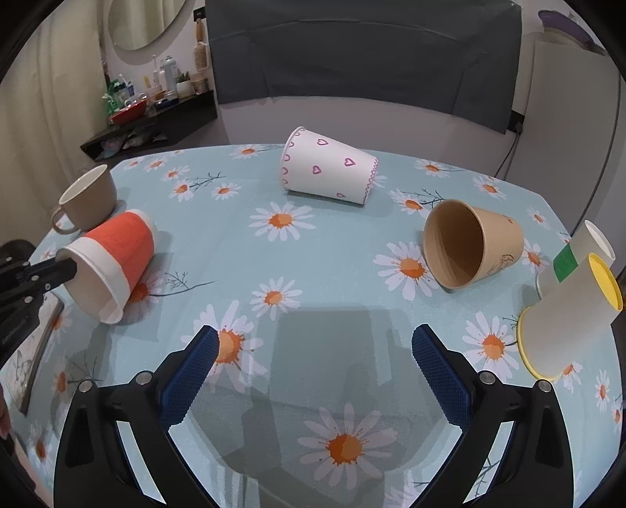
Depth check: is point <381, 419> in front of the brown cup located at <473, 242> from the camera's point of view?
Yes
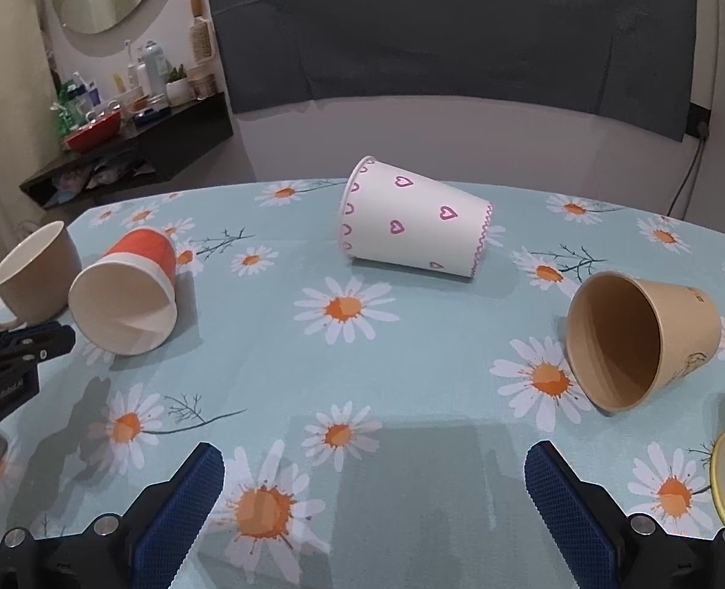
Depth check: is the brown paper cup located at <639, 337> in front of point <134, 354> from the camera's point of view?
Yes
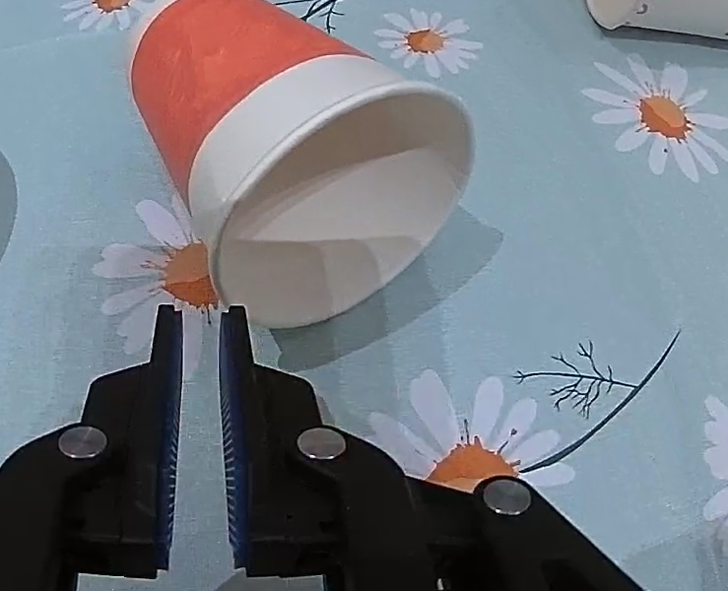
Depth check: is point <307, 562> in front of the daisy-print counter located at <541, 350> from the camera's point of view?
Yes
